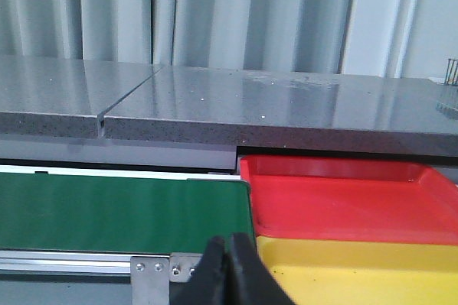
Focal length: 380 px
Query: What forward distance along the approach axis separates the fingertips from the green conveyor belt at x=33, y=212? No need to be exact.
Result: 24 centimeters
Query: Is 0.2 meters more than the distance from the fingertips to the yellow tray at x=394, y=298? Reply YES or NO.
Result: NO
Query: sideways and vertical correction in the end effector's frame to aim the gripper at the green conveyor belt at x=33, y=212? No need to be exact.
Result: left by 20 centimeters, down by 11 centimeters
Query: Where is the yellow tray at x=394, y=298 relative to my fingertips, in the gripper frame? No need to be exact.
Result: right by 16 centimeters, down by 19 centimeters, forward by 21 centimeters
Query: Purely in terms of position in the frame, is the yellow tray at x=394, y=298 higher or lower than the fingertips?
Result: lower
